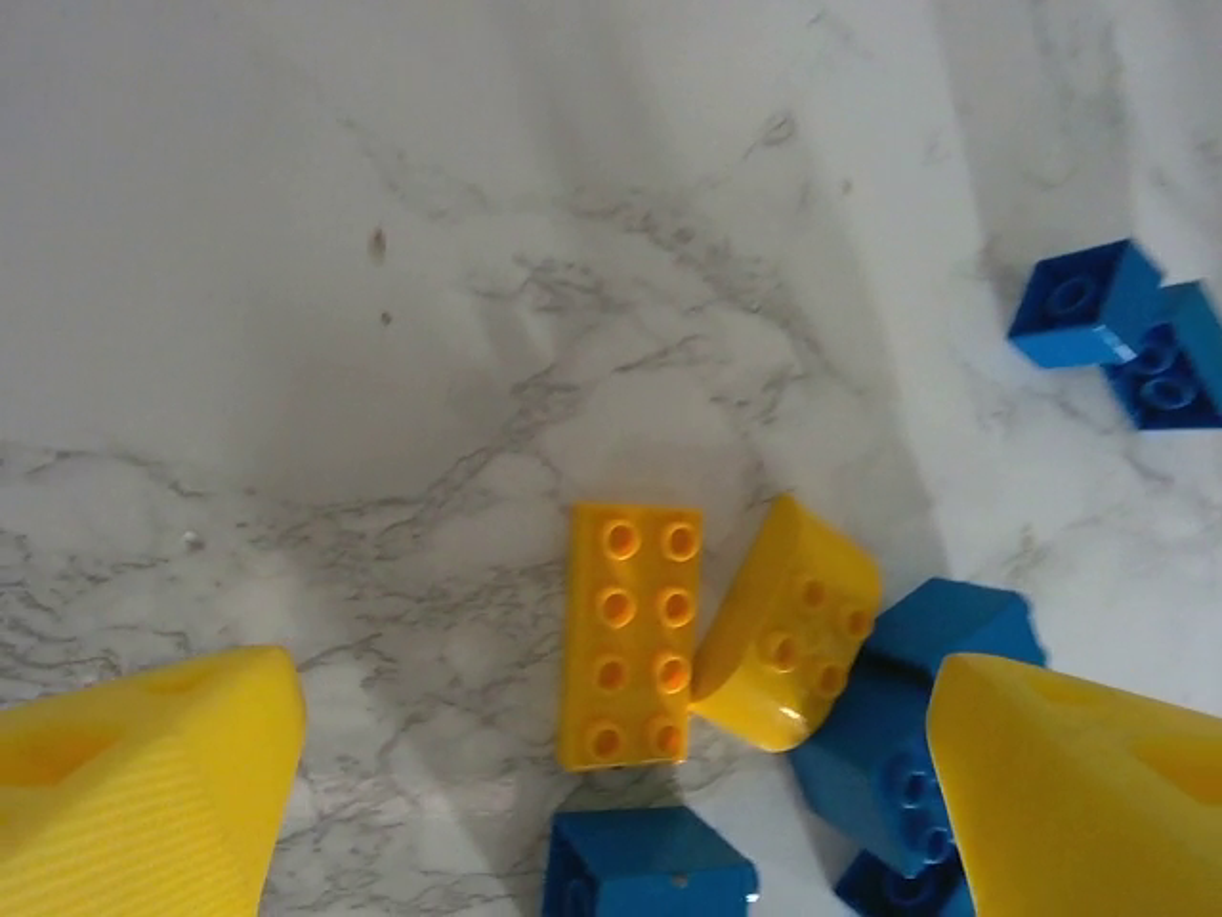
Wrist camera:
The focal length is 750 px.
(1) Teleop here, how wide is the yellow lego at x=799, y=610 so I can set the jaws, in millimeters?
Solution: 36 mm.
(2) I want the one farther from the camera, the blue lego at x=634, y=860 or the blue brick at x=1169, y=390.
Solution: The blue brick.
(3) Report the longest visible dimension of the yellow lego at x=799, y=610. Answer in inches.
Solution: 2.3 in.
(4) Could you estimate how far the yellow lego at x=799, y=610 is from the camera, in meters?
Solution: 0.186 m.
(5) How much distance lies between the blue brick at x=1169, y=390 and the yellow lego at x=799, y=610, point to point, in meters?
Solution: 0.166 m.
